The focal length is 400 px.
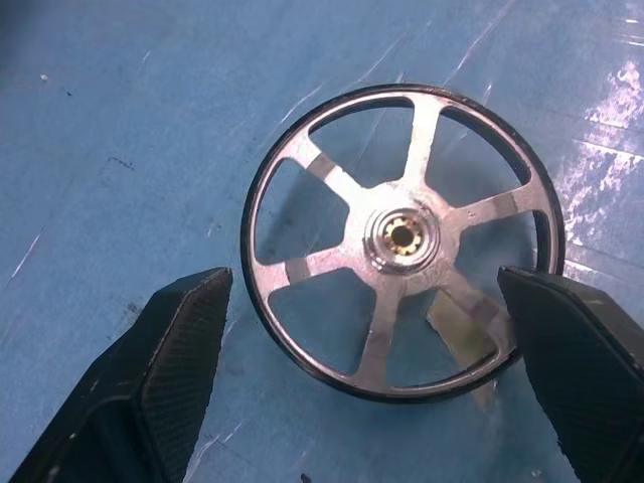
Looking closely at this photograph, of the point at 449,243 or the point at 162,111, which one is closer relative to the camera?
the point at 449,243

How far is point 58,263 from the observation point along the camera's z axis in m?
0.17

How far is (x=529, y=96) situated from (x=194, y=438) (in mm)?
140

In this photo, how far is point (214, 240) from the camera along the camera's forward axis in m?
0.15

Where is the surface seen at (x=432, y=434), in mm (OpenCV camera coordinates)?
(31, 54, 113)

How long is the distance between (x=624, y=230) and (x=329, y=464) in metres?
0.11

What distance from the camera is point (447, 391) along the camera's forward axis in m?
0.10

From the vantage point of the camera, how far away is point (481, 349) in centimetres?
11.3

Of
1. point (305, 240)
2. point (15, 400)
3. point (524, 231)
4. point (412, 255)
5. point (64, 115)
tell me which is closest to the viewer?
point (412, 255)

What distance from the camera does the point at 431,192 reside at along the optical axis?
3.90 inches

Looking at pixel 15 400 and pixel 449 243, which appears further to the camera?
pixel 15 400

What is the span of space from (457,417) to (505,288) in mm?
42

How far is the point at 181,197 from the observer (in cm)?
16.4

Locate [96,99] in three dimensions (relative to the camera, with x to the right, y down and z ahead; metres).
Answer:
(-0.116, -0.075, 0.195)

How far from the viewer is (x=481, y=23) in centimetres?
14.3

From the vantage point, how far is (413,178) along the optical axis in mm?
101

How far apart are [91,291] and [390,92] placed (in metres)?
0.14
